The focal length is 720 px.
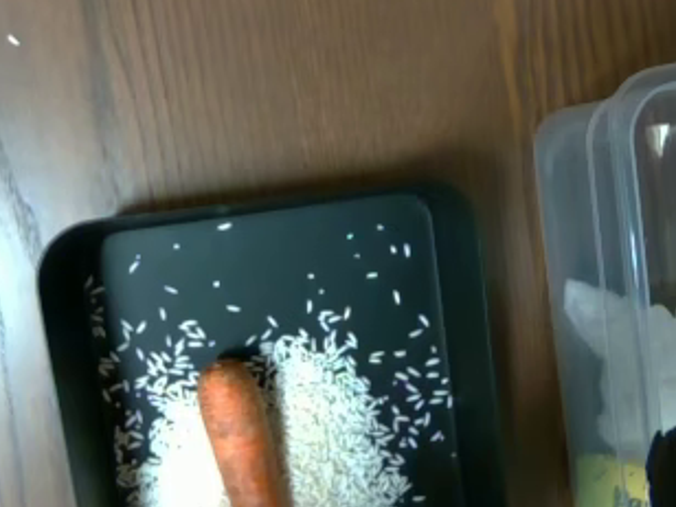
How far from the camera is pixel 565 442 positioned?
14.87 inches

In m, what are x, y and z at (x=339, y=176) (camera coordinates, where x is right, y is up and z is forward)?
(0.000, 0.037, 0.340)

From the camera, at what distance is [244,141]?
33.1 cm

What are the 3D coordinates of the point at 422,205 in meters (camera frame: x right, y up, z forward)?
(0.040, 0.024, 0.346)

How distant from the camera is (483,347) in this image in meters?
0.350

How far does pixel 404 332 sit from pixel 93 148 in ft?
0.564

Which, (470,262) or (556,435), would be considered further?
(556,435)

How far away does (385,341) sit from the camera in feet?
1.158

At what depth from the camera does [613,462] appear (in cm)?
36.6

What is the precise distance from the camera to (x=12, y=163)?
0.317 meters

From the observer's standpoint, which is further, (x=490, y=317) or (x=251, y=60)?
(x=490, y=317)

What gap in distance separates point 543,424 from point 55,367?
0.240m

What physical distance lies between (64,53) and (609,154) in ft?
0.789

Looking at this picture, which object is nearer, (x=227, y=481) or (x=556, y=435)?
(x=227, y=481)

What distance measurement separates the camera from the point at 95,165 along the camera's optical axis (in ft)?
1.058

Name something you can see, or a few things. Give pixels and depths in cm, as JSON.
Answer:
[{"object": "carrot", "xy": [249, 475], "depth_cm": 32.7}, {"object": "black tray", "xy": [69, 365], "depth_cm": 32.0}]

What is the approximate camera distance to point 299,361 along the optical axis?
1.141 ft

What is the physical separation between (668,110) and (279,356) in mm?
229
